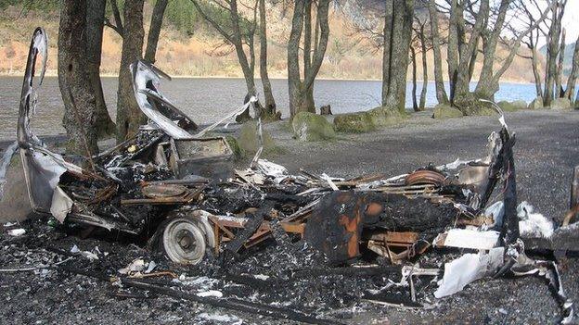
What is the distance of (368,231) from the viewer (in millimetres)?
5820

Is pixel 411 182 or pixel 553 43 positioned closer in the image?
pixel 411 182

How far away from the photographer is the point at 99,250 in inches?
271

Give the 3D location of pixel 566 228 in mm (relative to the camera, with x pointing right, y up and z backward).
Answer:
(2515, -598, -5562)

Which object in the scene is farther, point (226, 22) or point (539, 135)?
point (226, 22)

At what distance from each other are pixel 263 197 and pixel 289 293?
135 centimetres

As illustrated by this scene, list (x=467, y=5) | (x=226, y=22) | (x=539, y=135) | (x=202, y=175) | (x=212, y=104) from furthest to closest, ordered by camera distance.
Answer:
(x=226, y=22), (x=212, y=104), (x=467, y=5), (x=539, y=135), (x=202, y=175)

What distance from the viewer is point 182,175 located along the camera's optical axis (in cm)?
740

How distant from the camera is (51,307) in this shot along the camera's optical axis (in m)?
5.25

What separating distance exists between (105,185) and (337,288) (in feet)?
10.1

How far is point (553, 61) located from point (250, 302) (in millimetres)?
37654

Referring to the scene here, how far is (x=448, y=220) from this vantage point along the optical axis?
18.5 ft

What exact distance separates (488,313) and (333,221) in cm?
152

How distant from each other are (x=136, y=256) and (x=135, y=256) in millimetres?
28

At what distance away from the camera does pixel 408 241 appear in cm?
568

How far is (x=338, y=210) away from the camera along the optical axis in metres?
5.58

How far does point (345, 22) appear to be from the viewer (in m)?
47.1

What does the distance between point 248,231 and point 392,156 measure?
8.79 metres

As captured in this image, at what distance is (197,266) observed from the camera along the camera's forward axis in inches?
244

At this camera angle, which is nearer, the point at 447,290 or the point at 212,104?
the point at 447,290

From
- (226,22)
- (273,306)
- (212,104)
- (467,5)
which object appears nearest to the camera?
(273,306)

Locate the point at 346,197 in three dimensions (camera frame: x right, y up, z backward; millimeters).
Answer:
(527, -326, -5660)

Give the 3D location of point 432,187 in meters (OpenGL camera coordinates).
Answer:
(1.50, -0.26, -6.39)
